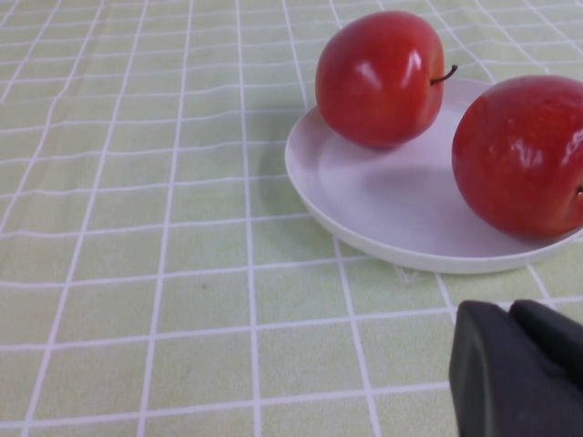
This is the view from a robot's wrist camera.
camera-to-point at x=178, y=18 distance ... 54.0 cm.
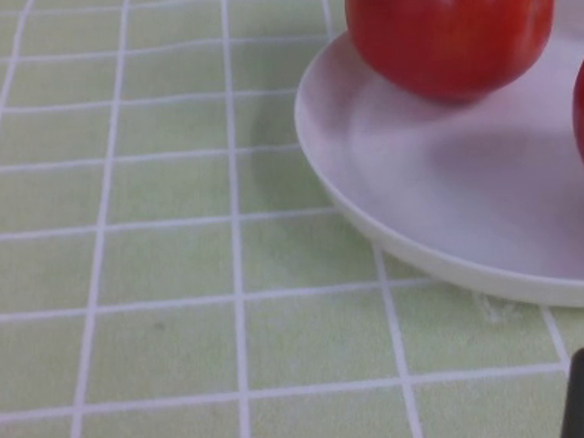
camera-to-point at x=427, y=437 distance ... 24.5 cm.
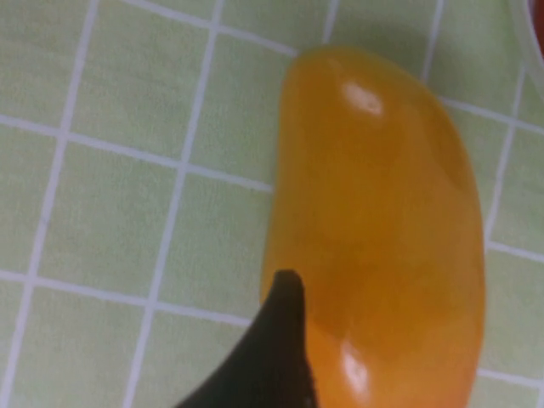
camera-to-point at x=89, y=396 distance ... 18.7 cm.
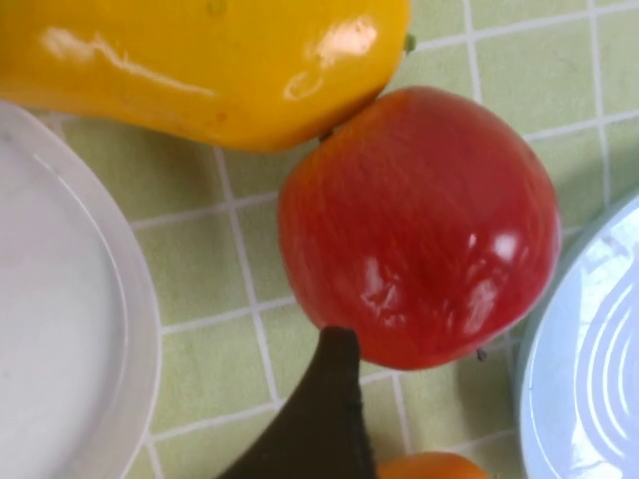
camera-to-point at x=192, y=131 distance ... 16.3 cm.
